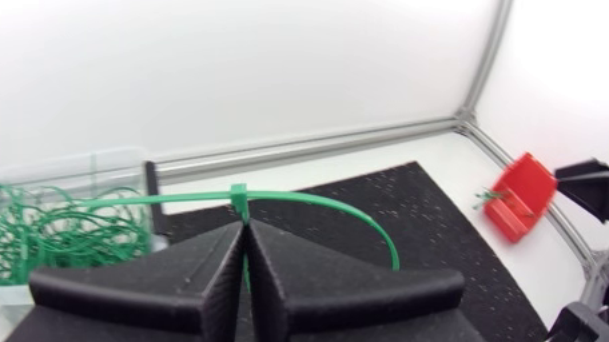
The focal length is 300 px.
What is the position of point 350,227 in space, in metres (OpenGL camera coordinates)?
(0.082, -0.099, -0.522)

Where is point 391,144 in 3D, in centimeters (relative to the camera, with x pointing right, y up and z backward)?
(23.4, 6.5, -78.2)

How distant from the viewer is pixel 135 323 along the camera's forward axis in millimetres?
34

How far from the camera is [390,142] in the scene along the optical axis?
2.543 feet

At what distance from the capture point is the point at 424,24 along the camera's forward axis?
24.30 inches

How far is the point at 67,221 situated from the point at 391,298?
392mm

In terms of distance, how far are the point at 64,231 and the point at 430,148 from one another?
0.846 meters

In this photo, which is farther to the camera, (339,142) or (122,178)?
(339,142)

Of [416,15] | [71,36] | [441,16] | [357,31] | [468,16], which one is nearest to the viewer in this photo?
[71,36]

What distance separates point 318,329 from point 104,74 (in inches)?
19.06

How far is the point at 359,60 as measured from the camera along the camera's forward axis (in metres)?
0.600

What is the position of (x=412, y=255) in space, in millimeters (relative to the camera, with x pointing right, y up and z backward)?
(194, -149, -499)

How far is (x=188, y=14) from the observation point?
383 mm

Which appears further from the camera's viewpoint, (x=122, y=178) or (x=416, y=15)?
(x=416, y=15)

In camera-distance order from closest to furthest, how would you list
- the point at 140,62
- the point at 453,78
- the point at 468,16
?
the point at 140,62 → the point at 468,16 → the point at 453,78

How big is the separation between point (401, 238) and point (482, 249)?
0.664 feet

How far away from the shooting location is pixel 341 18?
0.511m

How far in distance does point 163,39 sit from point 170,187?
0.877 feet

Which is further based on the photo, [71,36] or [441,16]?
[441,16]

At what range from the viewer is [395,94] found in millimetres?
728

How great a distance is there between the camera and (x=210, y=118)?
1.724ft

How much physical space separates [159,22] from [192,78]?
0.114 meters

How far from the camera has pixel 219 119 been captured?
538 millimetres
